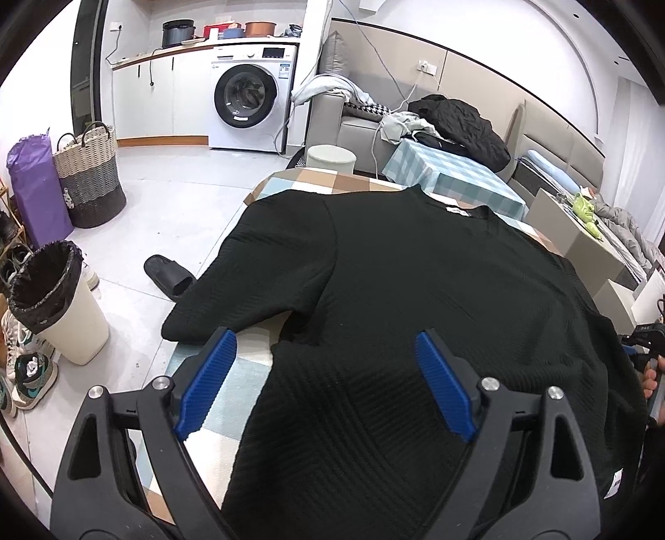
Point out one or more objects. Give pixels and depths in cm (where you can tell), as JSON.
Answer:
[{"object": "teal checked table", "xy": [449, 174], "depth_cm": 107.7}, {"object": "washing machine", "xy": [245, 104], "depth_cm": 179.8}, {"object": "checked cloth", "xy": [233, 398], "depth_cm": 18.1}, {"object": "black ribbed short-sleeved shirt", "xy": [416, 270], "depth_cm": 31.9}, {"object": "lined waste bin", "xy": [62, 307]}, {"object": "black slipper", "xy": [171, 274], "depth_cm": 87.2}]

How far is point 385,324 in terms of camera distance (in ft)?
0.81

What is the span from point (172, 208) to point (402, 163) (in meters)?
1.42

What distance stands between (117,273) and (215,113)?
167.3 cm

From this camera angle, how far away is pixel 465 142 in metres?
1.57

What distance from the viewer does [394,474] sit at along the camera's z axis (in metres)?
0.14

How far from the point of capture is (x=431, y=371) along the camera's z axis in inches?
3.66

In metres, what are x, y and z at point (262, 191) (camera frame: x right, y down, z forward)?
(-0.112, -0.129, 0.445)

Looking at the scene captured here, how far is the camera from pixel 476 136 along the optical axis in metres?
1.62

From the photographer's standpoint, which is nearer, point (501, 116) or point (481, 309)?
point (481, 309)

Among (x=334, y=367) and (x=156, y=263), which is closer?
(x=334, y=367)

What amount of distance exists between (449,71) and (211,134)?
263.4cm

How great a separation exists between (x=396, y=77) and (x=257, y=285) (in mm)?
2927

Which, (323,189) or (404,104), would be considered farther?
(404,104)

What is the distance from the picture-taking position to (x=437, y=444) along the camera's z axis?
0.499ft

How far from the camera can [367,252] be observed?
332mm

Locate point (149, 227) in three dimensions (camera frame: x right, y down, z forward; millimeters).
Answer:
(-941, -187, 1141)

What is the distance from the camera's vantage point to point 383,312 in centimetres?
25.7
